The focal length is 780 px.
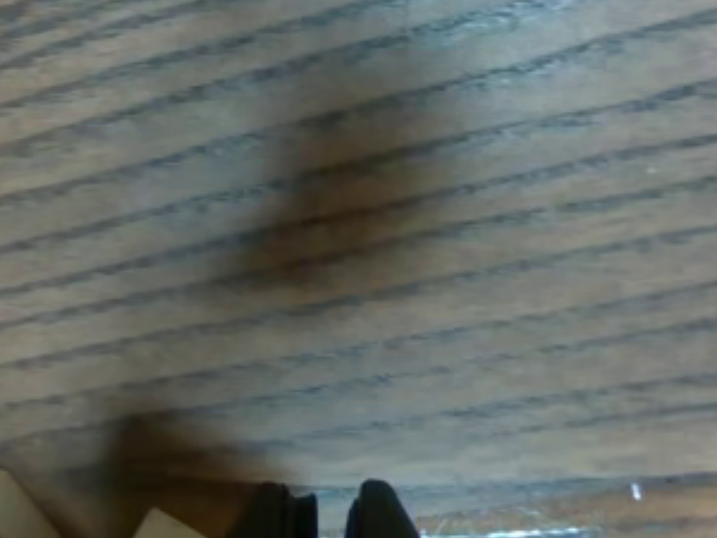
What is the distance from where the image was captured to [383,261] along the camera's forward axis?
0.128m

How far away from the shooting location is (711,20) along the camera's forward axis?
0.121 meters

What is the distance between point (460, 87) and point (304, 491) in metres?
0.073

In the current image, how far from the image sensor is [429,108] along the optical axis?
0.123m

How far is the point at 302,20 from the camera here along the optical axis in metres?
0.121

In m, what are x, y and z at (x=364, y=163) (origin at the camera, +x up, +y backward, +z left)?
(0.017, -0.125, -0.001)

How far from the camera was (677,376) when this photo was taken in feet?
0.431

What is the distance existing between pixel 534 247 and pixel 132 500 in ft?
0.269

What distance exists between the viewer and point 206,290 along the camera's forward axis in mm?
129

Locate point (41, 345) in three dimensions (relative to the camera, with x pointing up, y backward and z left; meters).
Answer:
(-0.013, -0.131, 0.055)

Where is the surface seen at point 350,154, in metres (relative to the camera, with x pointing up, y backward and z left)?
(0.018, -0.125, 0.002)

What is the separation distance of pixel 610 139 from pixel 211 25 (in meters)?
0.065

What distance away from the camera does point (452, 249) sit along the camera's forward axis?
0.127m

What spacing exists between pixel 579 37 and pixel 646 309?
0.147ft

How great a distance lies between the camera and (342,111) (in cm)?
12.3

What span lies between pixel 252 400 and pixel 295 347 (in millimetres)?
12

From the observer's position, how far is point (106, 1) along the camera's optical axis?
12.0cm

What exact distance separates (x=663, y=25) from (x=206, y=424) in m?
0.098
